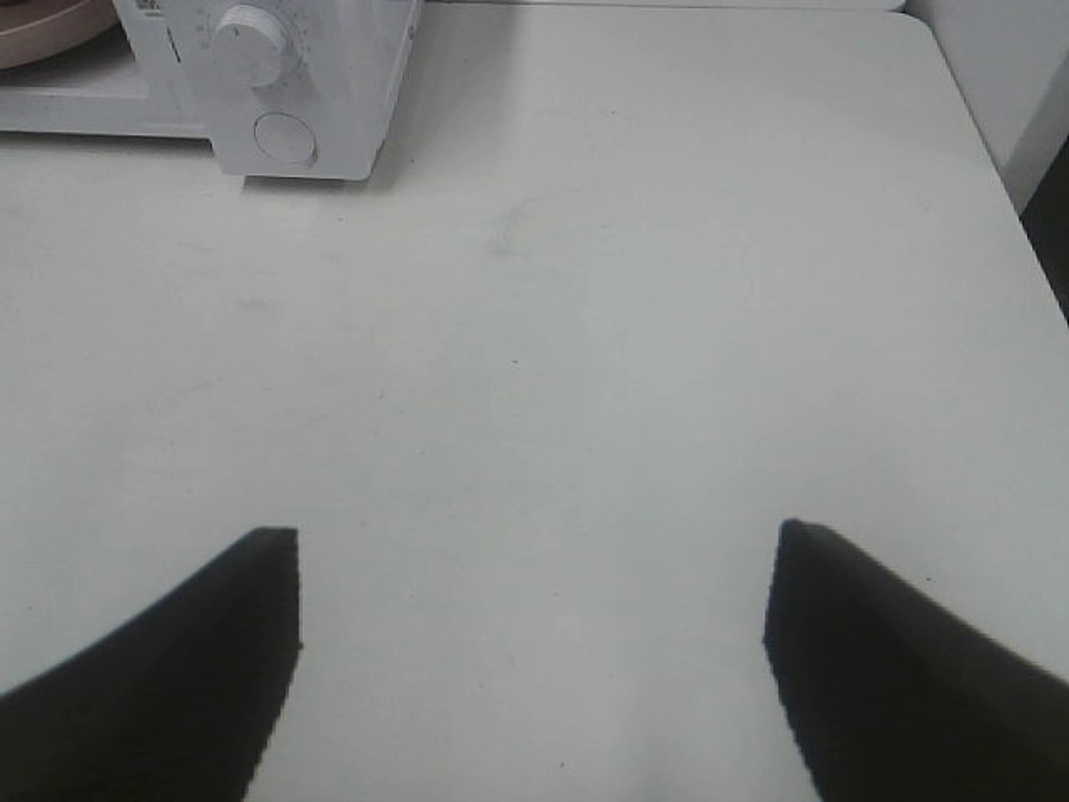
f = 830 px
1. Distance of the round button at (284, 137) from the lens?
49.1 cm
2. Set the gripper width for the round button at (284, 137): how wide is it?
3.6 cm
